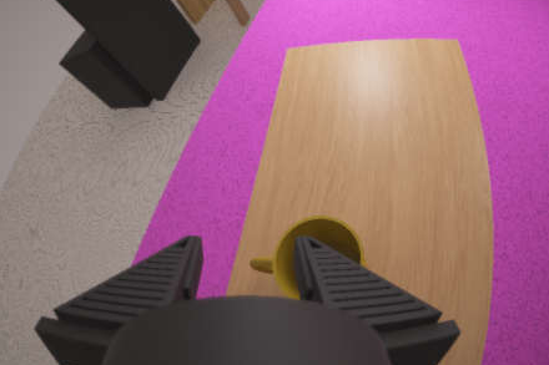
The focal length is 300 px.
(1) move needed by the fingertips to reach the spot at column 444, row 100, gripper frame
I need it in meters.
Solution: About 0.272 m to the right, 0.043 m up and 0.263 m forward.
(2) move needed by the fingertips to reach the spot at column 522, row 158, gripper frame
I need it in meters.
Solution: About 0.343 m to the right, 0.000 m up and 0.157 m forward.
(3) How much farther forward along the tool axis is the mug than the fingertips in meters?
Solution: I'd say 0.155 m.
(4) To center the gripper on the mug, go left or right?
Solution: right
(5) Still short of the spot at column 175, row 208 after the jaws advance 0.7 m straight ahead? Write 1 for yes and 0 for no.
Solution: 0
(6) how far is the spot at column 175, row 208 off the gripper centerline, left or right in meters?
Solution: Looks like 0.113 m to the left.
